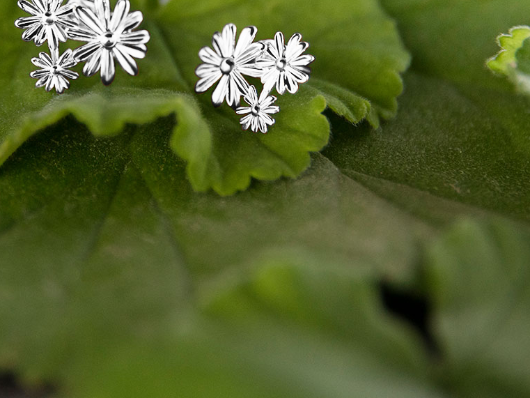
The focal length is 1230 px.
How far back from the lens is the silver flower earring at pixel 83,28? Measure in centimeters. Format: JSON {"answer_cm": 11.1}
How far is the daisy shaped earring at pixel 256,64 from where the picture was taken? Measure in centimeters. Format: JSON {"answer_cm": 11.0}
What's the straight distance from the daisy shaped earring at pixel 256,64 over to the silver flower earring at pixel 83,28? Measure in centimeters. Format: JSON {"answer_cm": 1.6}
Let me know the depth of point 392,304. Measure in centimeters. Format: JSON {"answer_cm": 10.2}
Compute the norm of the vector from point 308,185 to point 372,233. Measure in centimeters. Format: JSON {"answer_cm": 0.9}
